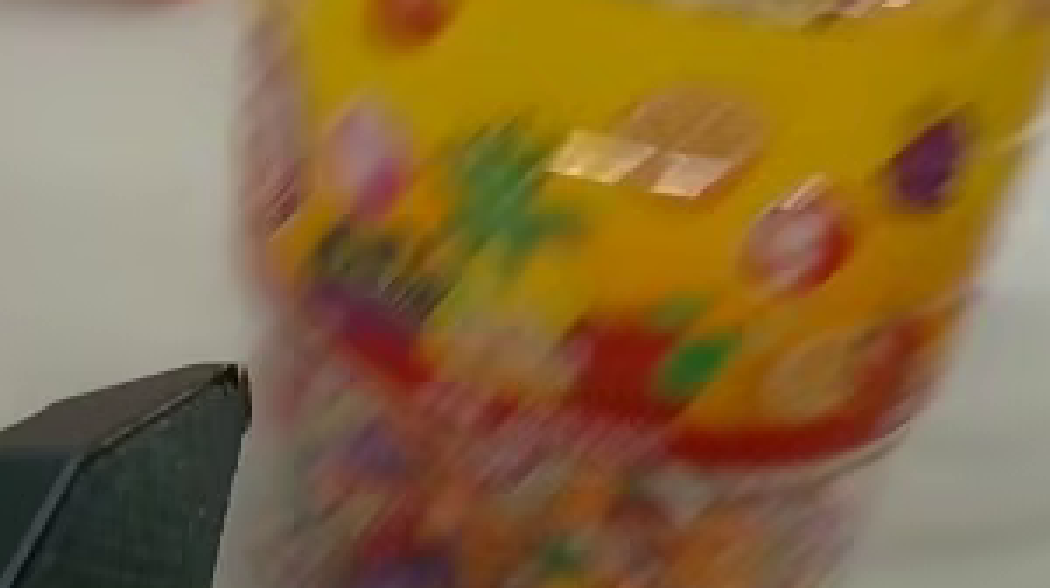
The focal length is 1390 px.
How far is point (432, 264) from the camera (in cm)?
21.1
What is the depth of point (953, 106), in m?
0.197
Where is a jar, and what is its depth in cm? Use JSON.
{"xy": [666, 334], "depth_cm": 20.8}
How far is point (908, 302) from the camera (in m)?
0.218
